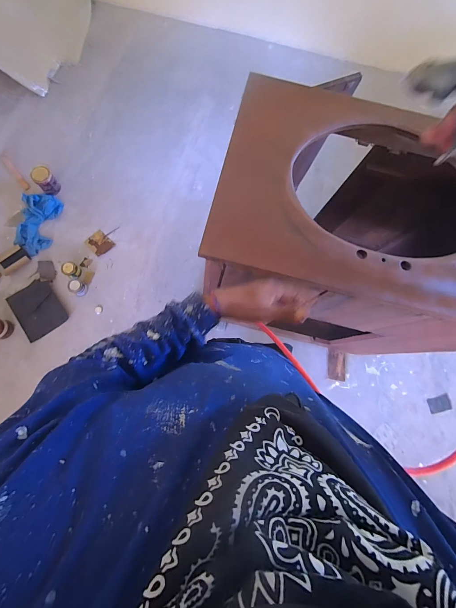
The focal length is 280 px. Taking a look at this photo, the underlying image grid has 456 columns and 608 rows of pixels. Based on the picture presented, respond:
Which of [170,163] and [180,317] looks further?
[170,163]

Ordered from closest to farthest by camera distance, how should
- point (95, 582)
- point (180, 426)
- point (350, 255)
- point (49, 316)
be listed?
1. point (95, 582)
2. point (180, 426)
3. point (350, 255)
4. point (49, 316)

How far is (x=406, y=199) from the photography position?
1203mm

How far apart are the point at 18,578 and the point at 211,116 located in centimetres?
233.4

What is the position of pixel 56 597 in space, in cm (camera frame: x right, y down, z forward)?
(-7.2, 12.1, 12.3)

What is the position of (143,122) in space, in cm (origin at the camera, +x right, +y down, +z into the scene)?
(-62.8, -134.5, 192.8)

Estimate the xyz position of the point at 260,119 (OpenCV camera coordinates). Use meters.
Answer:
(0.087, -0.512, 0.743)

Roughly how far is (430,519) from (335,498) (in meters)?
0.115

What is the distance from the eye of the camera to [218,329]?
1561mm

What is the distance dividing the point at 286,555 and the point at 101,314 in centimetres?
159.8

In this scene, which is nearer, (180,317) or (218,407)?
(218,407)

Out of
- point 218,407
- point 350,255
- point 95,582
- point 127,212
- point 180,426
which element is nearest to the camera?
point 95,582

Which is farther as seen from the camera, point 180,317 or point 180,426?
point 180,317

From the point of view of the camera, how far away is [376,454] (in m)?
0.277

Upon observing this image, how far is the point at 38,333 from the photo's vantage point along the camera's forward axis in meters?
1.485

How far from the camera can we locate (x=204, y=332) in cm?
42.1

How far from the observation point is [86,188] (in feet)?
5.569

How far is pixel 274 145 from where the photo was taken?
71.8 centimetres

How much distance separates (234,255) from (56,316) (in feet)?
4.308

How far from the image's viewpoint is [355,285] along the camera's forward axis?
0.679m

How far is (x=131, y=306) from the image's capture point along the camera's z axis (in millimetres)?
1565

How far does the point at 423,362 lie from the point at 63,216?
231.4 cm

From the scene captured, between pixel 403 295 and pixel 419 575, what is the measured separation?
65.8 cm
